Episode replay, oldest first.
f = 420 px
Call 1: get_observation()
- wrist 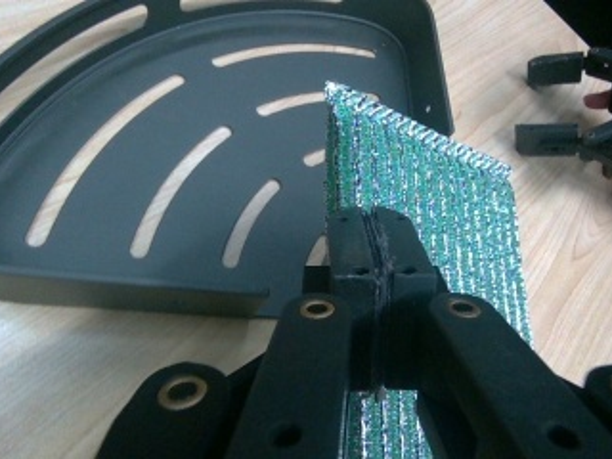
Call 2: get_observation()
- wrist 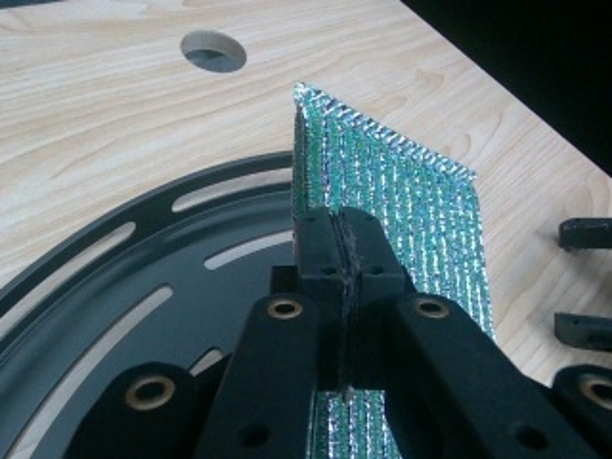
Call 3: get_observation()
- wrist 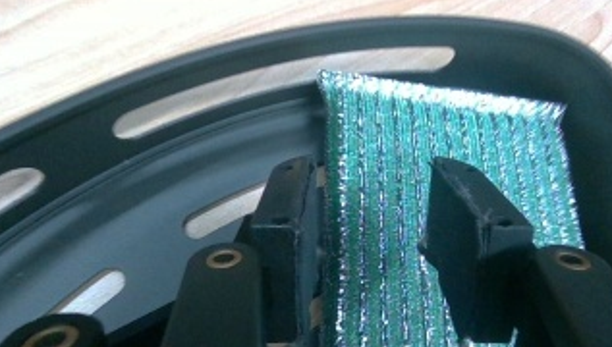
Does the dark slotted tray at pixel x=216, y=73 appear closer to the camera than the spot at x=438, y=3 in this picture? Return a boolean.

true

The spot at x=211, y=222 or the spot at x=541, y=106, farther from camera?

the spot at x=541, y=106

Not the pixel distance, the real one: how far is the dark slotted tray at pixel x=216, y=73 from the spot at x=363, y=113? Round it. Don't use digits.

five centimetres

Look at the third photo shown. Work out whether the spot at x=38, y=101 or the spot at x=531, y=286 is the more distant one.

the spot at x=38, y=101

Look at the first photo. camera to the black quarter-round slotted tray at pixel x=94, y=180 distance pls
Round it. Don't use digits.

twenty centimetres

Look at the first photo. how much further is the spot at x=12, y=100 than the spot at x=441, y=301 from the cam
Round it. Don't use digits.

twelve centimetres

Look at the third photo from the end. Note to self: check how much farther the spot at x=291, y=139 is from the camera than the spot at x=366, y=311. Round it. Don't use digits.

sixteen centimetres

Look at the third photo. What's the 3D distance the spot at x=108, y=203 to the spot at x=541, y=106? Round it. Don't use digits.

fifteen centimetres

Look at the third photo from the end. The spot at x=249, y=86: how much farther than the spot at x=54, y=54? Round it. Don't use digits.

four centimetres

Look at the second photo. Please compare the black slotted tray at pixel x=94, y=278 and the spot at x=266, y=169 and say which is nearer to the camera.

the black slotted tray at pixel x=94, y=278

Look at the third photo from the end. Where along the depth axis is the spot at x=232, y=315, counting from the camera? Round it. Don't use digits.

nineteen centimetres

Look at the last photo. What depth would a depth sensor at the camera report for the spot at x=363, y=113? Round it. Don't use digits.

fourteen centimetres

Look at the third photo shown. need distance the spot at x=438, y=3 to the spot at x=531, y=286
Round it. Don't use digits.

sixteen centimetres

